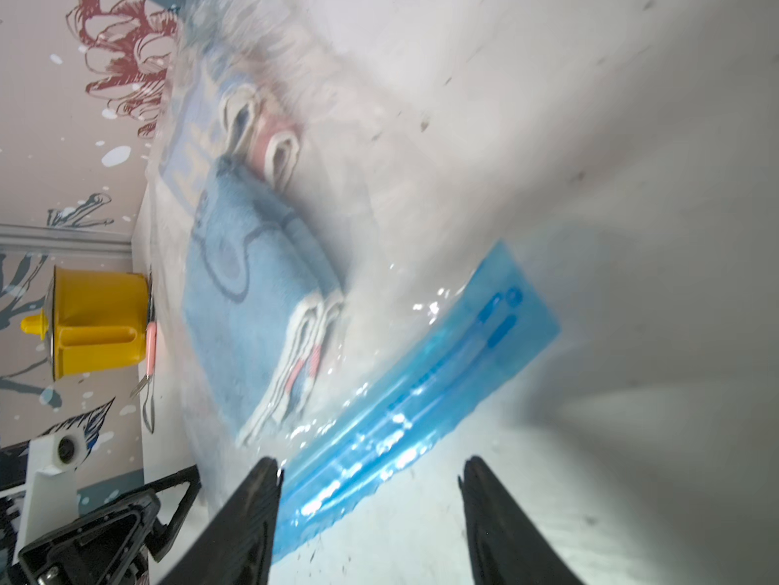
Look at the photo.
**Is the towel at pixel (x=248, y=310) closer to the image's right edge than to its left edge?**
no

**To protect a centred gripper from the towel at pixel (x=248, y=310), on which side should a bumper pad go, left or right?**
left

